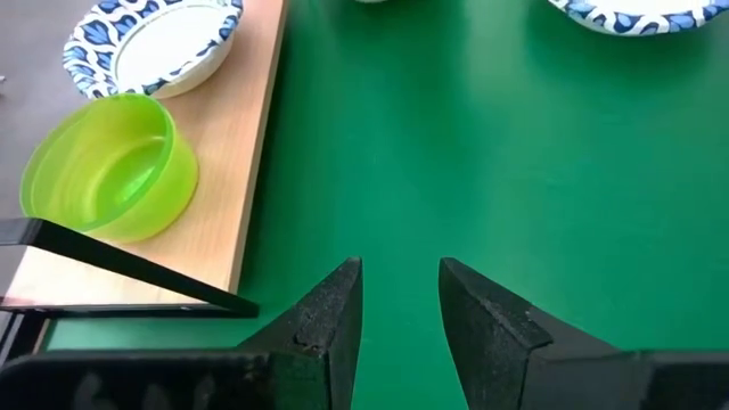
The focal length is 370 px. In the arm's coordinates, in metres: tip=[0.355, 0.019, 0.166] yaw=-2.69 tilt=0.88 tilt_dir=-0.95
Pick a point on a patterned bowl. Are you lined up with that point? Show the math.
Patterned bowl: pixel (148, 46)
Going straight down, the gripper lands at: (432, 354)
Error right in the picture ~ -0.263 m
Error up in the picture ~ 0.301 m
Picture right, in the arm's axes = (cos(yaw), sin(yaw)) = (cos(-2.69), sin(-2.69)) = (-0.900, -0.436)
Picture up, in the arm's axes = (-sin(yaw), cos(yaw)) = (0.436, -0.900)
Move = error right * picture right + error up * picture up = -0.263 * (-0.900, -0.436) + 0.301 * (0.436, -0.900) = (0.368, -0.156) m
Target = tip + move = (0.355, 0.019) + (0.368, -0.156) = (0.723, -0.137) m
Length of the move = sqrt(0.368**2 + (-0.156)**2) = 0.400 m
Lined up (within 0.02 m)? 0.400 >= 0.02, so no
